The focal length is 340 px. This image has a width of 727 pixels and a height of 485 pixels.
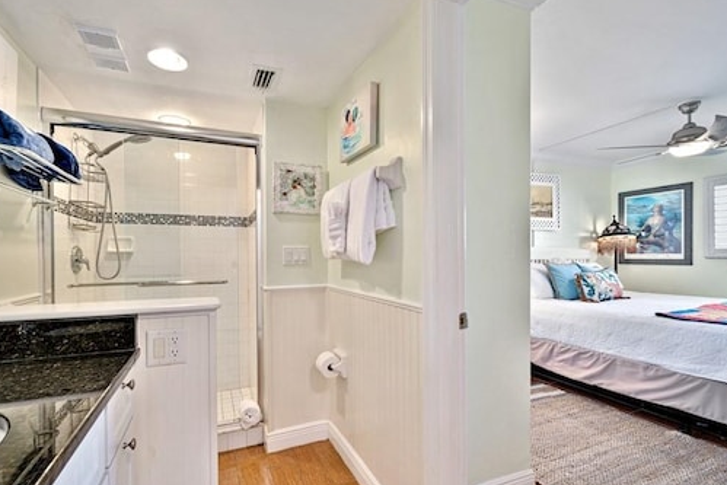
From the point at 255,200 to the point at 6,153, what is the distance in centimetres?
119

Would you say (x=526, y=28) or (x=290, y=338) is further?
(x=290, y=338)

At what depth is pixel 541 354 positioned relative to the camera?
3202mm

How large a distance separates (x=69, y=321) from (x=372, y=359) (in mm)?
1210

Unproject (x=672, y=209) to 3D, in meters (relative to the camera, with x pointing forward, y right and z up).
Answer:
(4.40, 3.49, 0.35)

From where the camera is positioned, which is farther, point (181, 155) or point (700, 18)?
point (181, 155)

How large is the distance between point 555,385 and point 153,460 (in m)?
3.18

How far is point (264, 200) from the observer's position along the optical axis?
2056 mm

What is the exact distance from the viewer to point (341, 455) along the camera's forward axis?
1.89 metres

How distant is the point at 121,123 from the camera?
175 cm

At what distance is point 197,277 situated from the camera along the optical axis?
2.59 metres

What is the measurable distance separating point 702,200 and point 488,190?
13.0 feet

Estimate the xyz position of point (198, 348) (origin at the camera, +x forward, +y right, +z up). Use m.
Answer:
(1.10, -0.57, -0.37)

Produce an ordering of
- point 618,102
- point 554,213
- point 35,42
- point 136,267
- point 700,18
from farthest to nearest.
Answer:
point 554,213, point 618,102, point 136,267, point 700,18, point 35,42

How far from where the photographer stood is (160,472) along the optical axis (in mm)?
1024

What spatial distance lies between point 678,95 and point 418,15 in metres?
2.60

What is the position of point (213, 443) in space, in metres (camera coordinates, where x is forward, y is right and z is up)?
(1.11, -0.54, -0.71)

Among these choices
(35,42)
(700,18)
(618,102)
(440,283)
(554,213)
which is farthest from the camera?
(554,213)

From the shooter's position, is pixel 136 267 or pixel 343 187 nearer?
pixel 343 187

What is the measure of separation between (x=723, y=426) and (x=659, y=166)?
318cm

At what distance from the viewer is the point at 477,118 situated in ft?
5.32

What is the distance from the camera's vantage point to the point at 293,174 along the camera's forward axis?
2.13 meters

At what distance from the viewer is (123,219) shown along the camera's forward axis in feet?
7.85
